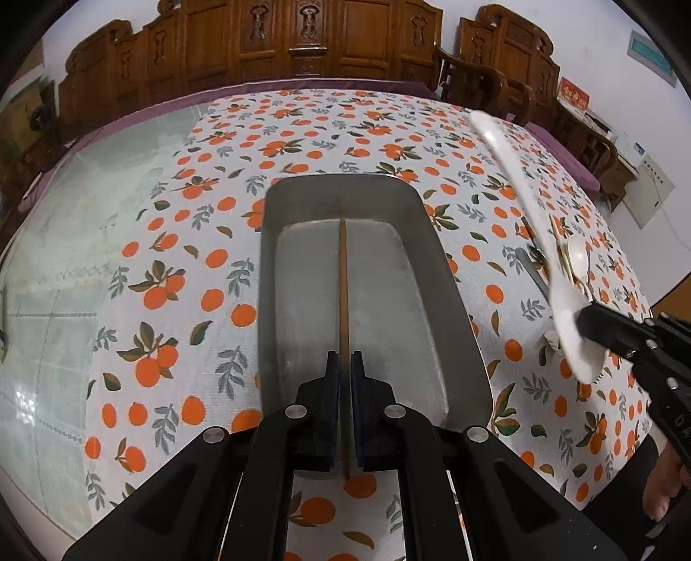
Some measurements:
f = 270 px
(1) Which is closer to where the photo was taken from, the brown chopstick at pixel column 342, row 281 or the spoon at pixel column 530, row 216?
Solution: spoon
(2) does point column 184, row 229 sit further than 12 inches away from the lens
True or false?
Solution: False
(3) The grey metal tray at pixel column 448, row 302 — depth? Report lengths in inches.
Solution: 7
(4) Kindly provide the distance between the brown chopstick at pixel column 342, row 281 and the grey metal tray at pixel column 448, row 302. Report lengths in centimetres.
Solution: 8
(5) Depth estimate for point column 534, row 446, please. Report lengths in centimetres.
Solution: 15
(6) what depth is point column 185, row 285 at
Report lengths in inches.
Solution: 8
